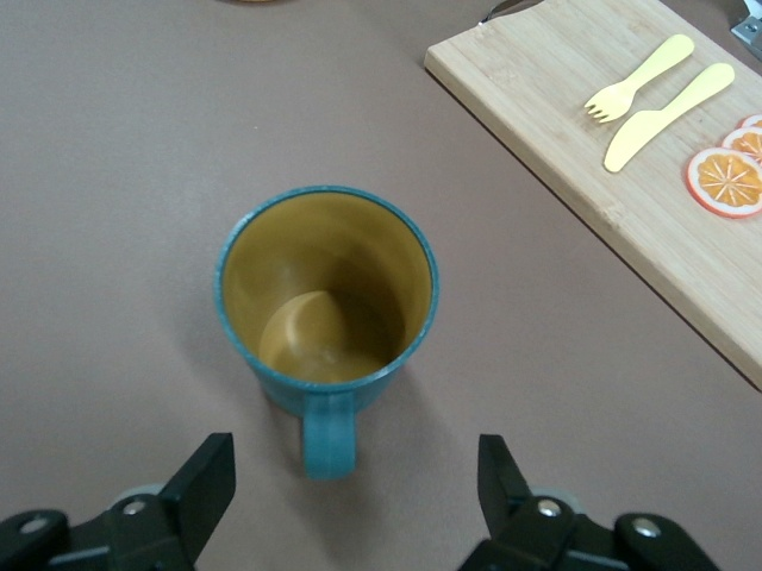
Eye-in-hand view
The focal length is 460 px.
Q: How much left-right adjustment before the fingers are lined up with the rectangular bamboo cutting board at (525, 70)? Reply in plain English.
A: My estimate is 11.9 cm right.
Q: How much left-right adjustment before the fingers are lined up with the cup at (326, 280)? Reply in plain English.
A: My estimate is 2.2 cm left.
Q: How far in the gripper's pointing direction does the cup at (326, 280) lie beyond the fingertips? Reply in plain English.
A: 9.7 cm forward.
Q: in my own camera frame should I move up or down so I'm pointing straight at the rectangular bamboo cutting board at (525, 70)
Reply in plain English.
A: The answer is up.
